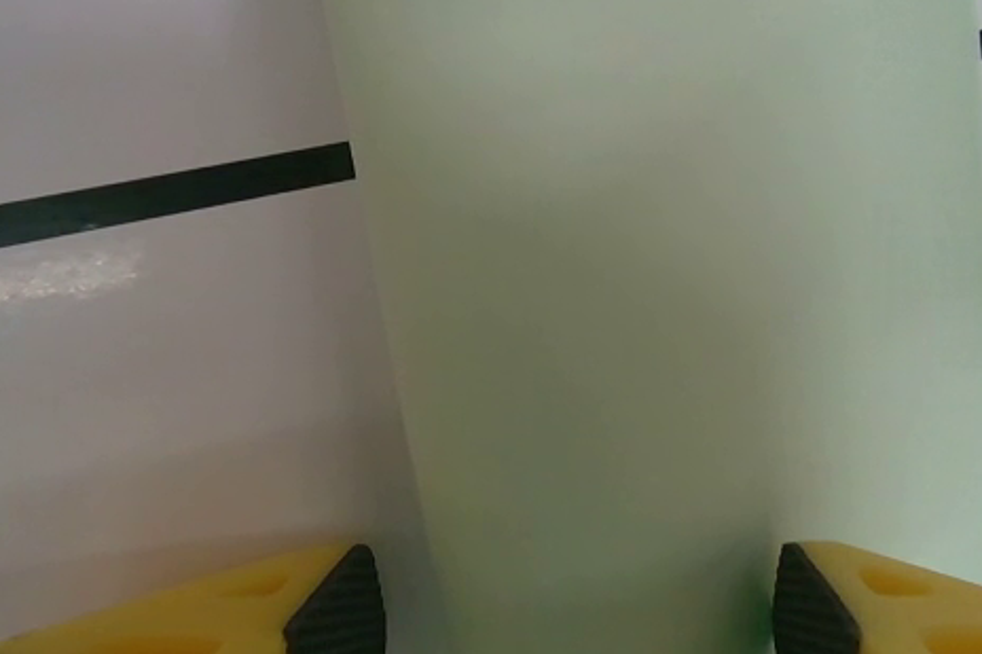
the green paper at pixel 655,20 z-depth: 9.6cm
shift to point the fingers at the green paper at pixel 655,20: 0.9cm to the right and 5.6cm up
